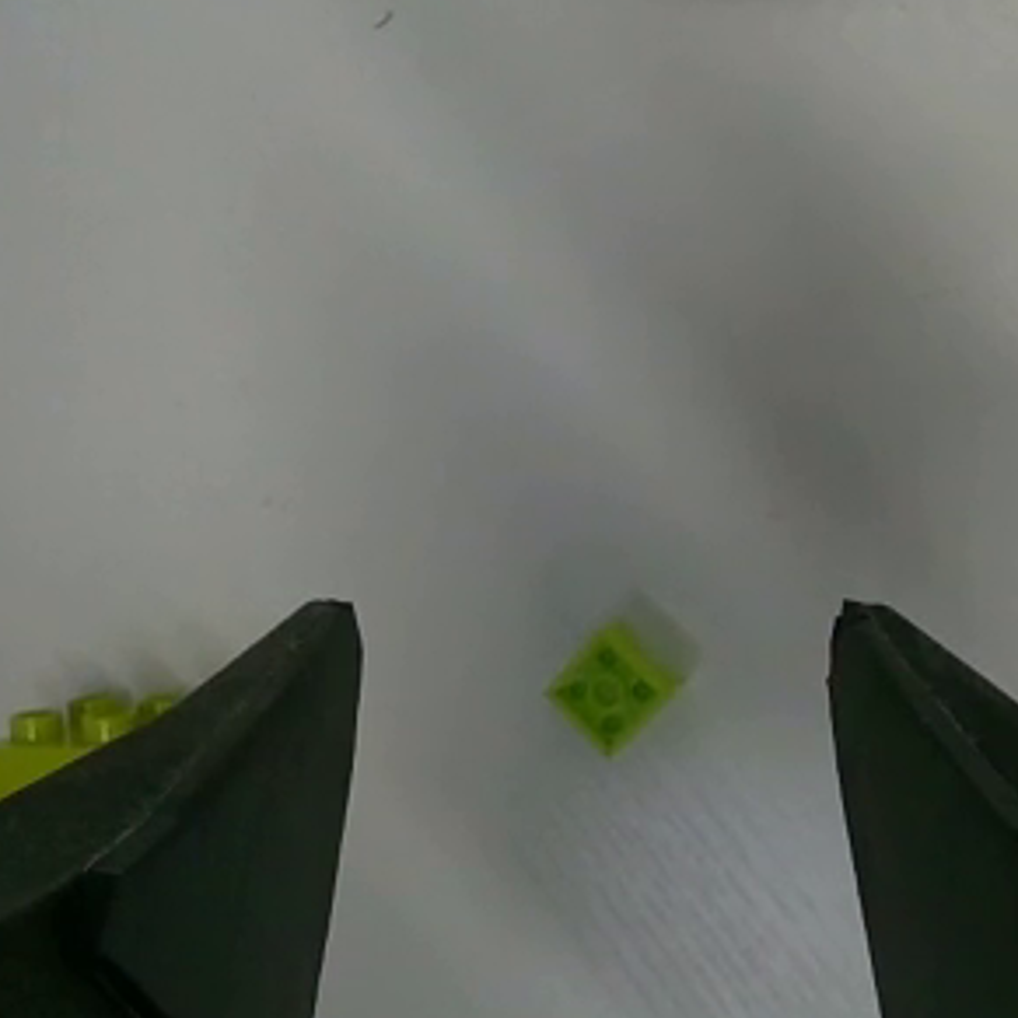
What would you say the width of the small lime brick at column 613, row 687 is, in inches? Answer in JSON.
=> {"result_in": 0.7}
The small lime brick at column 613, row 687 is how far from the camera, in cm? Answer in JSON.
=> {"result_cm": 23.1}
